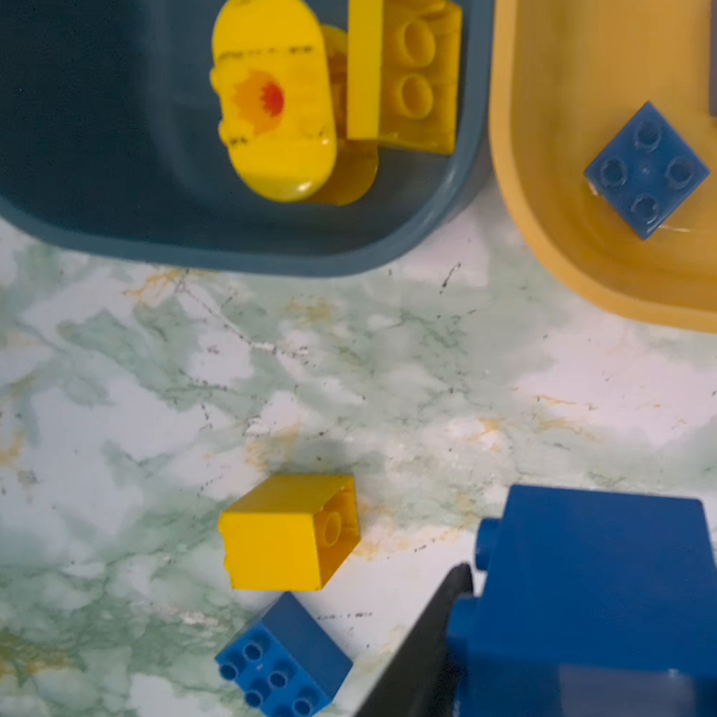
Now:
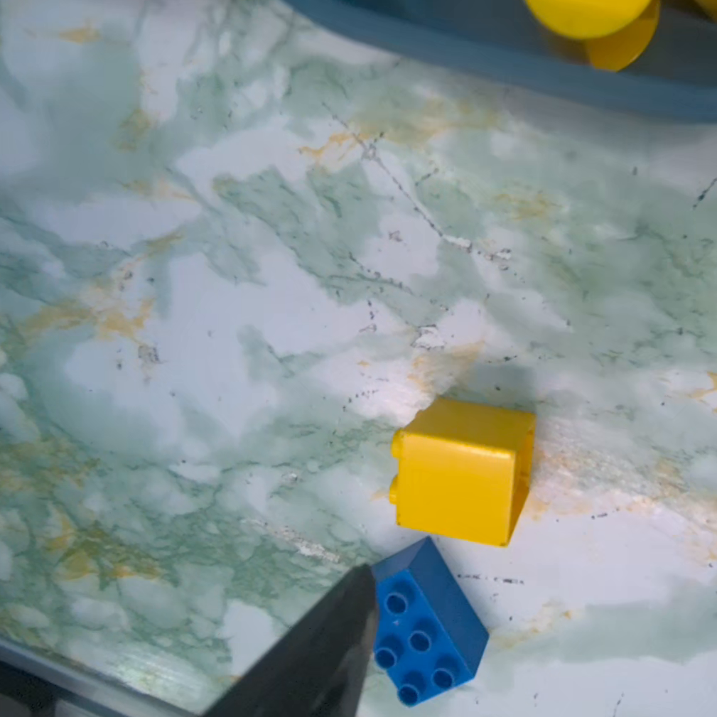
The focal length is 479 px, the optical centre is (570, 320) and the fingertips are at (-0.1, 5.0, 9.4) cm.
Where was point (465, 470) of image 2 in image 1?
[275, 534]
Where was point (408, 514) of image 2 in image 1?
[239, 577]
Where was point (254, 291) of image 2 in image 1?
[106, 411]
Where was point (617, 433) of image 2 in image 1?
[419, 479]
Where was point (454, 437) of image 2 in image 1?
[265, 510]
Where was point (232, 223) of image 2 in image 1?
[78, 359]
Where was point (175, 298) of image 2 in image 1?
[42, 427]
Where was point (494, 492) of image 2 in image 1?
[302, 548]
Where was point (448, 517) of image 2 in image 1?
[272, 574]
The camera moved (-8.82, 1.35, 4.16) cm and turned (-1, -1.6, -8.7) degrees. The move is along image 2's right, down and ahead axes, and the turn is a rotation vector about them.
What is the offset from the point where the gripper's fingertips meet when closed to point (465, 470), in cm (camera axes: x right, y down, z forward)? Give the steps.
In image 1: (275, 534)
Lens distortion: small
With the camera's turn undone = (275, 534) rotated by (1, 1.6, 8.7) degrees = (268, 476)
Parallax in x = 268 - 465 = -197 px
Pixels from centre = 268 - 570 = -302 px
Depth = (focal length * move right - pixels from centre * move ahead) / parallax = (479 * (-8.82) - (-302) * 4.16) / (-197) = (-4224.78 - (-1256.32)) / (-197) = -2968.46 / (-197) = 15.1 cm
Right of the camera: about -3.3 cm
Down from the camera: about 4.4 cm
Offset = (right, down, depth) - fingertips = (-3.3, 4.4, 15.1) - (-0.1, 5.0, 9.4) = (-3.2, -0.6, 5.7) cm
Between the fingers? no
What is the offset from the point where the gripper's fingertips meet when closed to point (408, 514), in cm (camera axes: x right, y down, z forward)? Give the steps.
In image 1: (239, 577)
Lens distortion: small
With the camera's turn undone = (239, 577) rotated by (1, 1.6, 8.7) degrees = (228, 511)
Parallax in x = 228 - 408 = -180 px
Pixels from centre = 228 - 570 = -342 px
Depth = (focal length * move right - pixels from centre * move ahead) / parallax = (479 * (-8.82) - (-342) * 4.16) / (-180) = (-4224.78 - (-1422.72)) / (-180) = -2802.06 / (-180) = 15.6 cm
Right of the camera: about -5.3 cm
Down from the camera: about 5.9 cm
Offset = (right, down, depth) - fingertips = (-5.3, 5.9, 15.6) - (-0.1, 5.0, 9.4) = (-5.2, 0.9, 6.2) cm
Between the fingers? no
